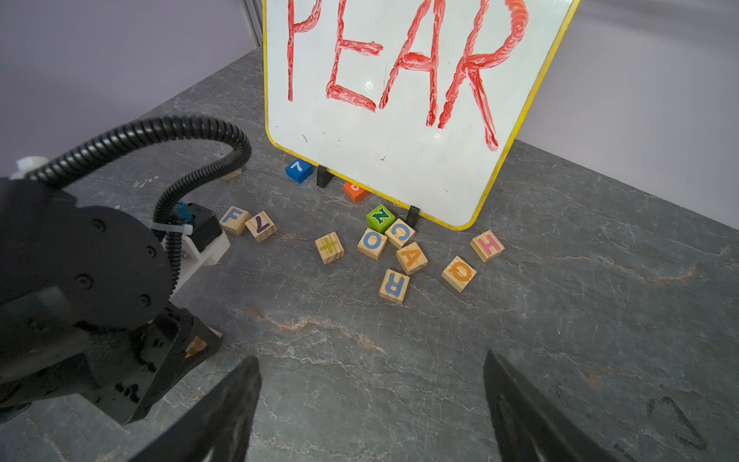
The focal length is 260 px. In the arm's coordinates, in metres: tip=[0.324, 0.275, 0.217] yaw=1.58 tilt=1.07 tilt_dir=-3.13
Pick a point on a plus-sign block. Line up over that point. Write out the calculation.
Plus-sign block: at (329, 246)
Spot straight below the gripper: (373, 403)
Error right in the picture ≈ -0.058 m
Error up in the picture ≈ 0.161 m
Picture right, in the arm's axes = (cos(yaw), sin(yaw)) = (cos(1.58), sin(1.58)) = (-0.009, 1.000)
Picture up, in the arm's axes = (-sin(yaw), cos(yaw)) = (-1.000, -0.009)
Move = error right × picture right + error up × picture up = -0.058 × (-0.009, 1.000) + 0.161 × (-1.000, -0.009) = (-0.160, -0.059) m
Goal = tip + move = (0.324, 0.275) + (-0.160, -0.059) = (0.164, 0.216) m
Length of the move = √((-0.160)² + (-0.059)²) = 0.171 m
Lined up already (within 0.02 m)? 0.171 ≥ 0.02, so no
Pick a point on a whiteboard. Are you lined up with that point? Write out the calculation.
Whiteboard: at (360, 44)
Spot straight below the gripper: (373, 403)
Error right in the picture ≈ -0.016 m
Error up in the picture ≈ 0.324 m
Picture right, in the arm's axes = (cos(yaw), sin(yaw)) = (cos(1.58), sin(1.58)) = (-0.009, 1.000)
Picture up, in the arm's axes = (-sin(yaw), cos(yaw)) = (-1.000, -0.009)
Move = error right × picture right + error up × picture up = -0.016 × (-0.009, 1.000) + 0.324 × (-1.000, -0.009) = (-0.324, -0.019) m
Goal = tip + move = (0.324, 0.275) + (-0.324, -0.019) = (0.000, 0.256) m
Length of the move = √((-0.324)² + (-0.019)²) = 0.325 m
Lined up (within 0.02 m)? 0.325 ≥ 0.02, so no
